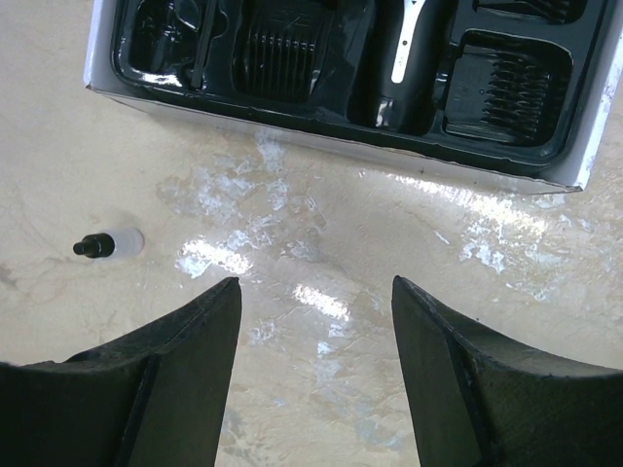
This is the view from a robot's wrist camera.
which nearer the surface at <459, 325> or the small bottle near <110, 244>: The surface at <459, 325>
the surface at <230, 185> depth from viewpoint: 0.271 m
the surface at <264, 232> distance from viewpoint: 0.271 m
the surface at <209, 416> camera depth: 0.107 m
lens-to-surface at <23, 358> distance: 0.307 m
the surface at <426, 63> camera range: 0.206 m
the surface at <535, 144> distance from viewpoint: 0.197 m
